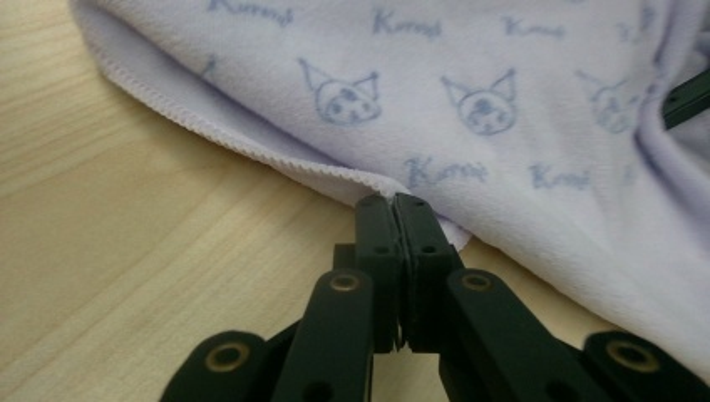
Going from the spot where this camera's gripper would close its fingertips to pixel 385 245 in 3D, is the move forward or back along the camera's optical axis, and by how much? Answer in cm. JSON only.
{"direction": "back", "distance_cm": 3.4}

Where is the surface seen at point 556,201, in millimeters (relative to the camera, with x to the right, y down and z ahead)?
(80, 0, 144)

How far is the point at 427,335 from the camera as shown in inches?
3.10

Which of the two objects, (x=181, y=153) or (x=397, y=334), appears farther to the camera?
(x=181, y=153)

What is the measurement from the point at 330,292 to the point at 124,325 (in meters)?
0.061

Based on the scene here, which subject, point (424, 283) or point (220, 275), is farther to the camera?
point (220, 275)

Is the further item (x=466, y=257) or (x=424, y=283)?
(x=466, y=257)

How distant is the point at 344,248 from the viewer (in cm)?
8.9

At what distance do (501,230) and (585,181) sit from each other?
0.076 m

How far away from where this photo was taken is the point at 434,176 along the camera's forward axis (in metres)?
0.115

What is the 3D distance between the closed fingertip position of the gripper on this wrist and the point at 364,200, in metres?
0.015

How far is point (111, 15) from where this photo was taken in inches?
3.98

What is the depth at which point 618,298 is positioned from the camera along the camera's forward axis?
0.380ft

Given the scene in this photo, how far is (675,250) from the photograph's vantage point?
164mm

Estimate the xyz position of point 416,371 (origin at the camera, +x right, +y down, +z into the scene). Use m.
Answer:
(0.018, 0.051, 0.108)

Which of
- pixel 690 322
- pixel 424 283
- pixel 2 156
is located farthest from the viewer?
pixel 690 322

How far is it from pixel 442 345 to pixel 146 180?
98mm

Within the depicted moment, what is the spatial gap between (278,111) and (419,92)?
6.2 cm

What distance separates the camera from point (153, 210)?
0.355 ft

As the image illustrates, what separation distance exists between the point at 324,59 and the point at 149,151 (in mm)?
65

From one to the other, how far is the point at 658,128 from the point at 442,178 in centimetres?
15.1

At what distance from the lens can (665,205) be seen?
0.174m

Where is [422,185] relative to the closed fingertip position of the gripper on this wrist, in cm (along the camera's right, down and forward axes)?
(1.2, -1.3, 0.2)

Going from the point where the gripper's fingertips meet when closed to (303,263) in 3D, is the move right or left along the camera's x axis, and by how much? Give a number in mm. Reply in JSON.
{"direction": "left", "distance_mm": 26}

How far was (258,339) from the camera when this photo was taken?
58 millimetres

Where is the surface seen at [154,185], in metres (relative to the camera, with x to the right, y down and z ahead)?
(-0.062, -0.005, 0.112)

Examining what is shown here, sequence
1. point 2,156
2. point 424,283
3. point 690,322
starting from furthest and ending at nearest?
point 690,322, point 2,156, point 424,283
